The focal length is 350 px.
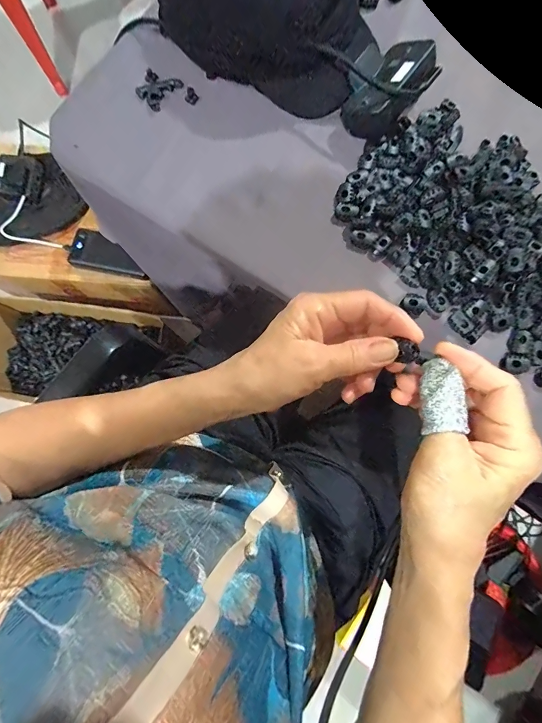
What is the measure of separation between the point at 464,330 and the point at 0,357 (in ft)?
3.145

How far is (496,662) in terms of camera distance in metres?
0.580

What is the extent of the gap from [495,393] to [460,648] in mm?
145

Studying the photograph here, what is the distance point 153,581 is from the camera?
0.641 feet

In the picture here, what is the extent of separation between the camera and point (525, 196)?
32.5 centimetres

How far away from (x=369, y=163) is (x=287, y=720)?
45.0 cm

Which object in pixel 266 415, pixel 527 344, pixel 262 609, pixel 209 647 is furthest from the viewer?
pixel 266 415

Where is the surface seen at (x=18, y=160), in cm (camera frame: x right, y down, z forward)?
(-50.7, -40.5, 69.6)

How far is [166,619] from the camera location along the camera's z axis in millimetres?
185

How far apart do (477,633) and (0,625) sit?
755mm

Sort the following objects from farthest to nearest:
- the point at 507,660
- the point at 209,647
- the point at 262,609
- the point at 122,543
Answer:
1. the point at 507,660
2. the point at 262,609
3. the point at 122,543
4. the point at 209,647

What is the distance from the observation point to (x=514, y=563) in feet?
1.948

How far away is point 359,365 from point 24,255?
76.3 centimetres

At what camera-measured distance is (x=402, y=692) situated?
21.7 centimetres

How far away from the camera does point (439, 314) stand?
1.061 ft

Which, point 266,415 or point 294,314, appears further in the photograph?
point 266,415

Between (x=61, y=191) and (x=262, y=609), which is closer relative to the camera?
(x=262, y=609)

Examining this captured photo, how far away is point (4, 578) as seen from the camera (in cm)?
15.4

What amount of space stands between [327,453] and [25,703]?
0.335m

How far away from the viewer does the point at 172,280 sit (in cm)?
62.6

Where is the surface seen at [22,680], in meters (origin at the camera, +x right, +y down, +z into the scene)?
(-0.098, 0.126, 0.136)

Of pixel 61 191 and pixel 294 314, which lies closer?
pixel 294 314

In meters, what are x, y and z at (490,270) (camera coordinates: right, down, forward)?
(0.196, -0.081, 0.309)
